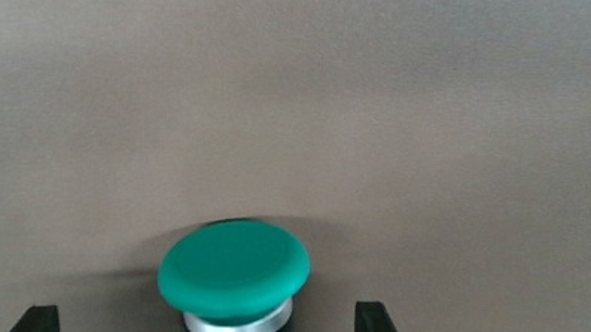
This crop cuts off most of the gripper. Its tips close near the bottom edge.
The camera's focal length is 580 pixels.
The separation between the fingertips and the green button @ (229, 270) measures 0.03 metres.
